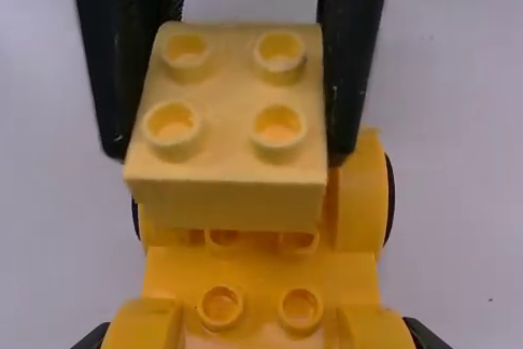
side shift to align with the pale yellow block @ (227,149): 0.2 inches to the left
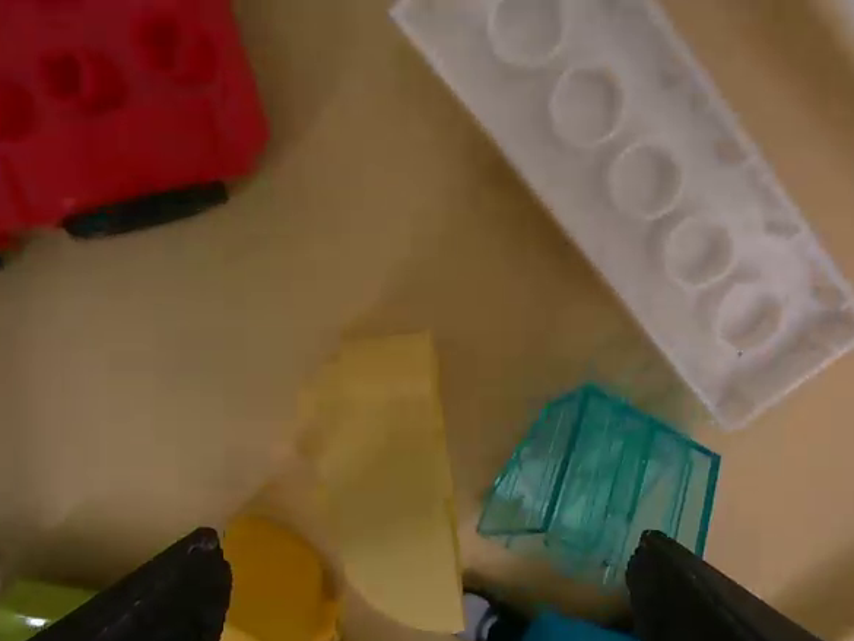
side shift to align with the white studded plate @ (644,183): 1.5 inches to the right
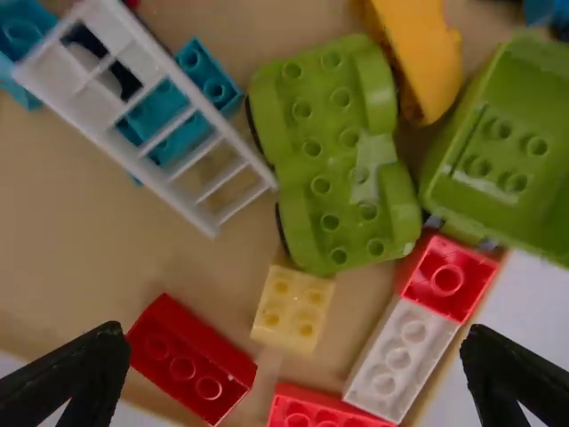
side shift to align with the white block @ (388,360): 1.9 inches to the right
